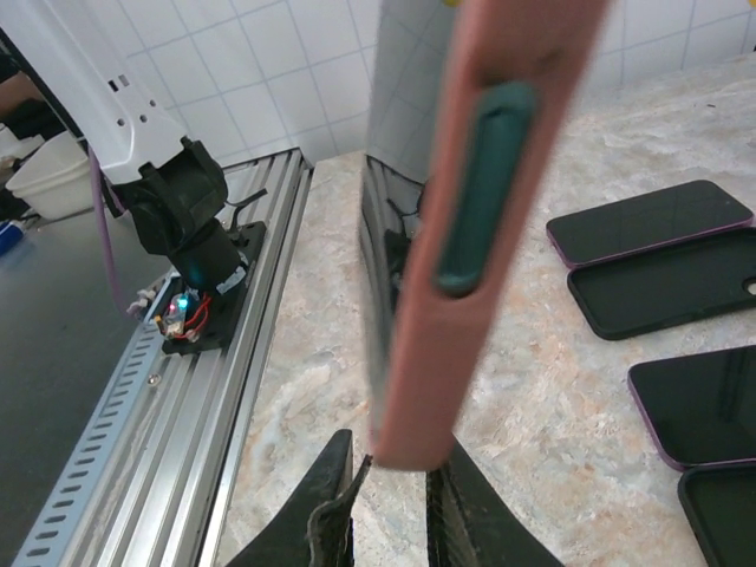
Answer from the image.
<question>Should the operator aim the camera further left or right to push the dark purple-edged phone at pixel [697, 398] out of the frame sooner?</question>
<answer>left</answer>
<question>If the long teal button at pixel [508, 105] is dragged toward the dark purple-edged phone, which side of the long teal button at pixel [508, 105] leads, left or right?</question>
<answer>right</answer>
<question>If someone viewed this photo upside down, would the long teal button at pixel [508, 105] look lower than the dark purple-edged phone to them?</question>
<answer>yes</answer>
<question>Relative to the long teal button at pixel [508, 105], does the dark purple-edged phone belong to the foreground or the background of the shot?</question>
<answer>the background</answer>
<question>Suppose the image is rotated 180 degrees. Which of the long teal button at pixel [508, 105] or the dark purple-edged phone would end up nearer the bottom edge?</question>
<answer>the long teal button</answer>
